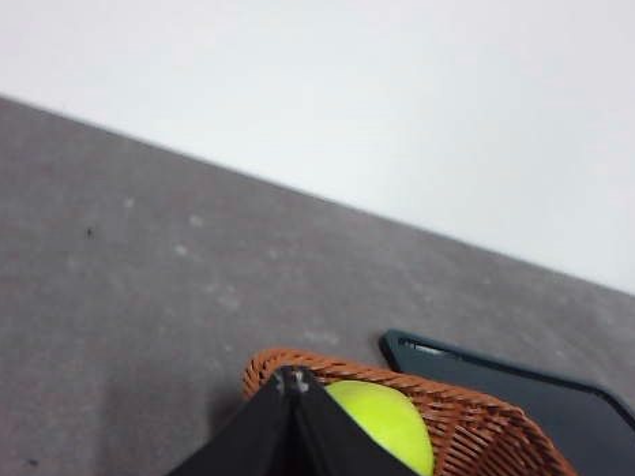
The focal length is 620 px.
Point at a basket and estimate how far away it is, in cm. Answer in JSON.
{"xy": [485, 446], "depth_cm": 38.4}
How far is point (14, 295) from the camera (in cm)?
39.9
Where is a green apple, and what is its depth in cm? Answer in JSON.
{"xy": [389, 427], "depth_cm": 28.7}
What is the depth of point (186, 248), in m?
0.551
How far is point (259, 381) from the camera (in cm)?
30.8
